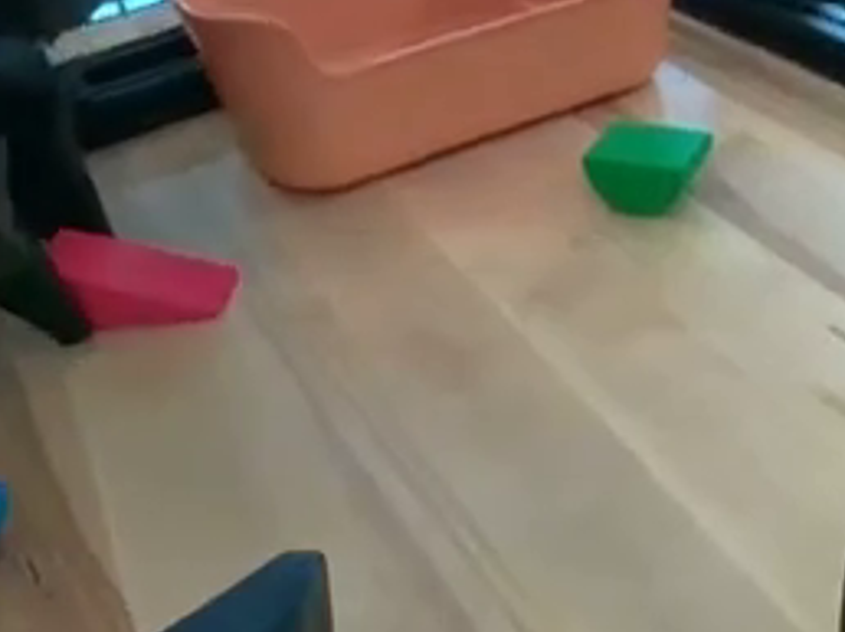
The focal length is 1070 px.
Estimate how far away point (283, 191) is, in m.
0.432
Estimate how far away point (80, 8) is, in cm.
30.0
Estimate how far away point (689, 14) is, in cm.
50.7
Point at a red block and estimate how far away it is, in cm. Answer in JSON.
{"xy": [139, 283], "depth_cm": 36.4}
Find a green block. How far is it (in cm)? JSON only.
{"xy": [643, 162], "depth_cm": 36.3}
